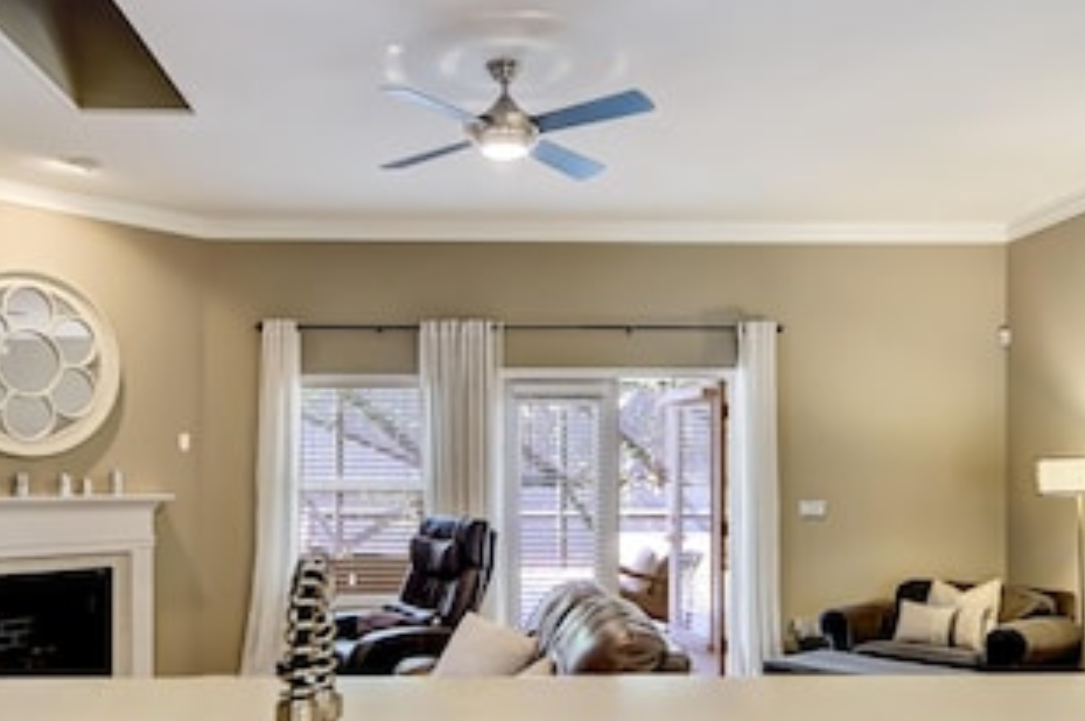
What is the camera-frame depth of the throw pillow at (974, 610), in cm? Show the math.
Opposite edges: (990, 580), (977, 651)
Actual span parallel to the image plane: about 37.6 cm
Span in pixels = sqrt((990 - 977)^2 + (651 - 580)^2) = 72 px
Focal length: about 1000 px
Distance = focal length * actual span / span in pixels = 1000 * 37.6 / 72 = 522.2 cm
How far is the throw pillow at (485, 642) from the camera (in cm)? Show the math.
Opposite edges: (437, 660), (537, 659)
Actual span parallel to the image plane: about 34.1 cm
Span in pixels = sqrt((537 - 437)^2 + (660 - 659)^2) = 100 px
Distance = focal length * actual span / span in pixels = 1000 * 34.1 / 100 = 341.0 cm
